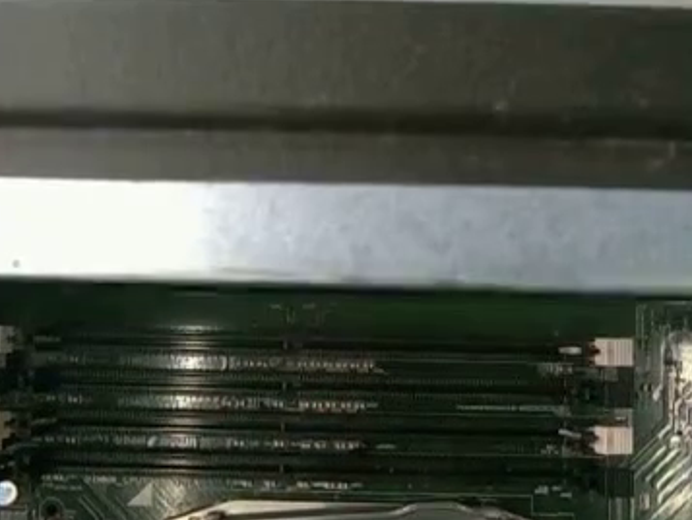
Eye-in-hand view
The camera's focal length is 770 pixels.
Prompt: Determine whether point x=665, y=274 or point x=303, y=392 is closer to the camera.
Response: point x=665, y=274

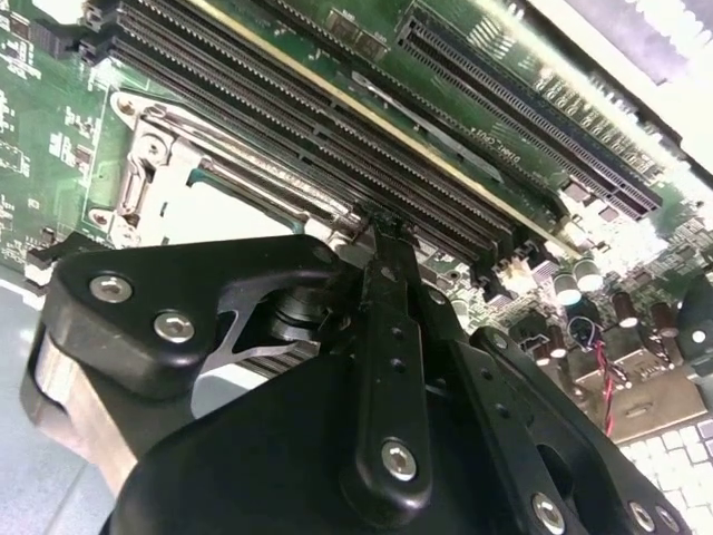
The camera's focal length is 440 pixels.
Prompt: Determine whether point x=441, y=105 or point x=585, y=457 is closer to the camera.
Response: point x=585, y=457

